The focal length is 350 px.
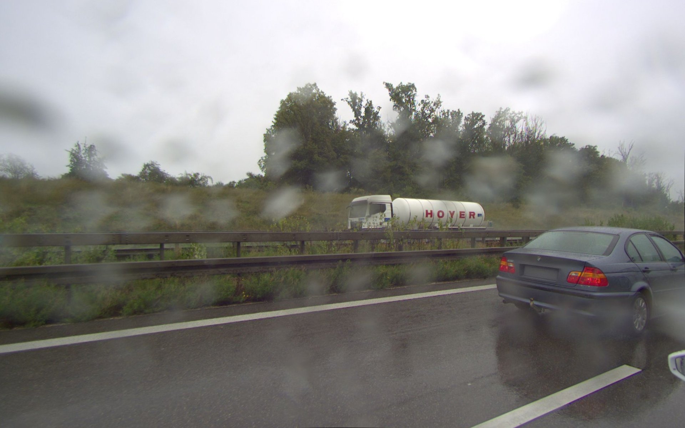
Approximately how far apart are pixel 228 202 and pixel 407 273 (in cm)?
2861

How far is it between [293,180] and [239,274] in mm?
44907

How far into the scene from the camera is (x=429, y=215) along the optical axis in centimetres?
2607

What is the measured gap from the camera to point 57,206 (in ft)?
87.0

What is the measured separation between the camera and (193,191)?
34.1 m

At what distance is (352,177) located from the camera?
57193mm

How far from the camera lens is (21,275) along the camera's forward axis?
197 inches

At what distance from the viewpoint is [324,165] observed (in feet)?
190

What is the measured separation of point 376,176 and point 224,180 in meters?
25.8

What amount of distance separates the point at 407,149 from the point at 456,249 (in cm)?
5860

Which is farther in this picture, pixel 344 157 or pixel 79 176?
pixel 344 157

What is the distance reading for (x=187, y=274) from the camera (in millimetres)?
6124

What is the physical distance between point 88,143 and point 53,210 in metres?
34.0

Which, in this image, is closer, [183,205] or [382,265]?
[382,265]

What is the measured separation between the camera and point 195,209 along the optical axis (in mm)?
30767

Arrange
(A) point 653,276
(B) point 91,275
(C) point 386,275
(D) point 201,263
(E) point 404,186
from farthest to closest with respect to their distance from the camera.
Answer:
(E) point 404,186
(C) point 386,275
(D) point 201,263
(B) point 91,275
(A) point 653,276

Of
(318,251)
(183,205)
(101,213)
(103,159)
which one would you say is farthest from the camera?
(103,159)

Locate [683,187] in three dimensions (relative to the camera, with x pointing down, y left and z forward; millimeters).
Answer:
(-2483, -30366, 31582)

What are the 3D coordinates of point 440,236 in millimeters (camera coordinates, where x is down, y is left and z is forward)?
(557, -2734, 10105)

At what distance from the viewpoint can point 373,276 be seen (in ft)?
25.2

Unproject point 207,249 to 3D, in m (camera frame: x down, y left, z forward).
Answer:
(0.73, 3.21, 8.20)

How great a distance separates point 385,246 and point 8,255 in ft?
23.4

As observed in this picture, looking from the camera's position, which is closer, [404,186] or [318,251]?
[318,251]
